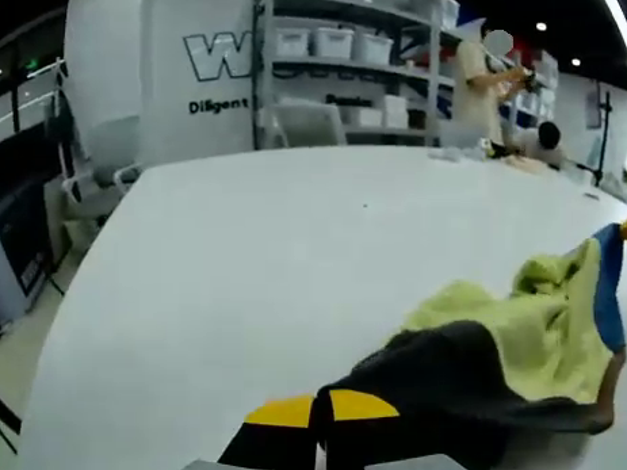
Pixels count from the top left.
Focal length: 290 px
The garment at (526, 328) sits 165 mm from the camera.
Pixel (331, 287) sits 299 mm from the camera.
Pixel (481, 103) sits 1389 mm from the camera.
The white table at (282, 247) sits 377 mm from the camera.
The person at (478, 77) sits 1321 mm from the camera.
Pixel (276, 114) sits 1407 mm from the camera.
